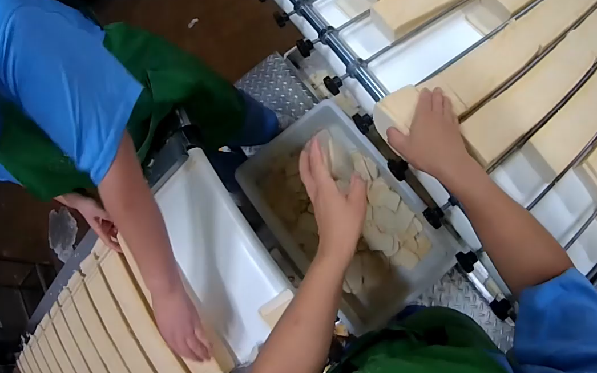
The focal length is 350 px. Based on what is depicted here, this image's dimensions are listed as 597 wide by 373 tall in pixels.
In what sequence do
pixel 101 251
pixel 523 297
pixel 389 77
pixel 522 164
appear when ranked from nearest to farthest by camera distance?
pixel 523 297
pixel 522 164
pixel 389 77
pixel 101 251

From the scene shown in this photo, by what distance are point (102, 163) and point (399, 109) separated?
16.31 inches

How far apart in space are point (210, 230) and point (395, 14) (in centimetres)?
54.0

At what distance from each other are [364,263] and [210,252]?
578 mm

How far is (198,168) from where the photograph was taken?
0.702 m

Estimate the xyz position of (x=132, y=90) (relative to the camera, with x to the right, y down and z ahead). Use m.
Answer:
(-0.256, -0.135, 0.476)

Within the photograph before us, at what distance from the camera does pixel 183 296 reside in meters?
0.535

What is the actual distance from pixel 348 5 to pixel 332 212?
45.3 centimetres

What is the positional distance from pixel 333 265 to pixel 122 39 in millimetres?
591

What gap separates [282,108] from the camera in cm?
168.3

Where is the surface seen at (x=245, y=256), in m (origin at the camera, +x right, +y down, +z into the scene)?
(-0.100, 0.130, 0.638)

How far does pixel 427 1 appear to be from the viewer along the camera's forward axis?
1.791 ft

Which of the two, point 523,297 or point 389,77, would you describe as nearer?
point 523,297

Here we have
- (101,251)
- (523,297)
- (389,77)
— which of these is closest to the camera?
(523,297)

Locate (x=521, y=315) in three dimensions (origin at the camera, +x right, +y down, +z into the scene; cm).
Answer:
(24.0, 15.5, 31.6)

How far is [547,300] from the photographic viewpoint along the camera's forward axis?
0.290 m

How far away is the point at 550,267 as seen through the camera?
1.013 ft

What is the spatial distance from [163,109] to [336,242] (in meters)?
0.460

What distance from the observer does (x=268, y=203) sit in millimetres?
1223

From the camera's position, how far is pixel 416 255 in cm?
107.5

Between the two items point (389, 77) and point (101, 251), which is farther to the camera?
point (101, 251)

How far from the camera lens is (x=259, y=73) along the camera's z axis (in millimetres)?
1713
